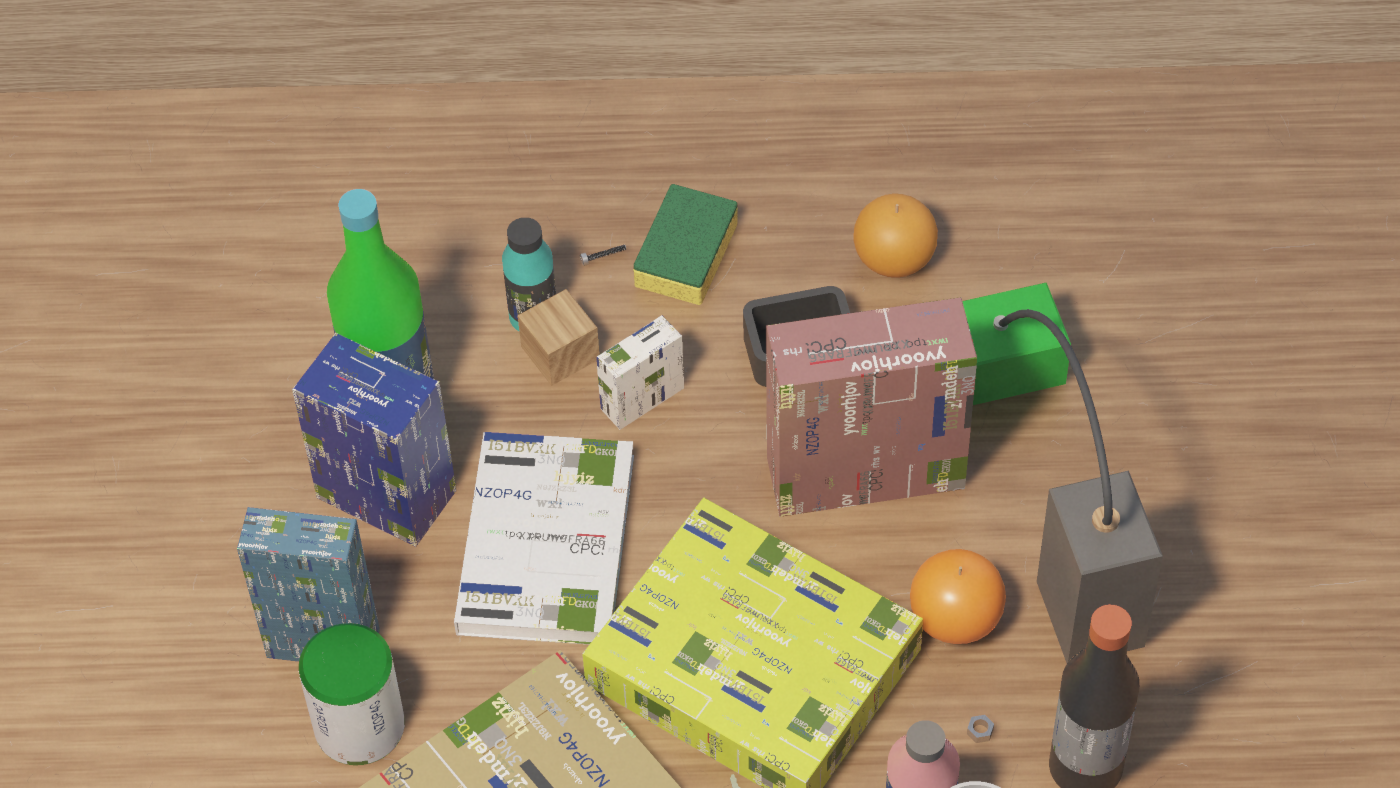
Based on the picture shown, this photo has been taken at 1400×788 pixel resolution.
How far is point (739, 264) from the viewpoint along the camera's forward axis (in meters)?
2.834

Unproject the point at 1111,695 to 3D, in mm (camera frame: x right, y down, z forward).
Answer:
(313, 230, 2405)

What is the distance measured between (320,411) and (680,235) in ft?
1.347

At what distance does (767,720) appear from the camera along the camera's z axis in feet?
8.256

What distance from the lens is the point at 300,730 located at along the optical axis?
2580 mm

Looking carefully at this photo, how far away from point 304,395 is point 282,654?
8.67 inches

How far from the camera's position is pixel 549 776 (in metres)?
2.521

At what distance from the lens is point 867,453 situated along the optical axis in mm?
2623

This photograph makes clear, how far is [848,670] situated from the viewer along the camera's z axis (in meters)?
2.540

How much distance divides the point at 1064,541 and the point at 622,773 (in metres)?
0.398

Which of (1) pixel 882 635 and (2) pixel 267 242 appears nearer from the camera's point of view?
(1) pixel 882 635

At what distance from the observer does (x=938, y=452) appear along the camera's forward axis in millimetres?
2640

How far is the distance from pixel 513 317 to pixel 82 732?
20.66 inches

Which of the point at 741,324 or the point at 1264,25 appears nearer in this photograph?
the point at 741,324

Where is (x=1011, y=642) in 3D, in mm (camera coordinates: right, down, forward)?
(258, 206, 2612)

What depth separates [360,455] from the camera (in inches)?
102.09

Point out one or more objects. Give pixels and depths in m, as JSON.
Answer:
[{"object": "bolt", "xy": [600, 254], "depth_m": 2.834}]

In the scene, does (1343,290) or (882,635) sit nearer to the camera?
(882,635)
